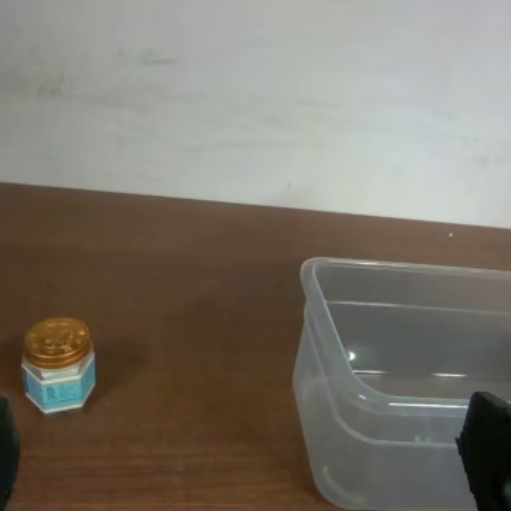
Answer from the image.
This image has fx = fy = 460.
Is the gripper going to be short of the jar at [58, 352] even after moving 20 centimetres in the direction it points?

No.

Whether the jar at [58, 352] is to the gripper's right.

No.

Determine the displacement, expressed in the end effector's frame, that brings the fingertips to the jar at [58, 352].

Left by 11.1 centimetres / down by 10.1 centimetres / forward by 15.1 centimetres.

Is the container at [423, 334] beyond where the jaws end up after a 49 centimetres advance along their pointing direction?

No.

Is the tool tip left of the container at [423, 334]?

Yes.

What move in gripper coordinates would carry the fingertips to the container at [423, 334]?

Right by 13.6 centimetres / down by 13.4 centimetres / forward by 21.7 centimetres.

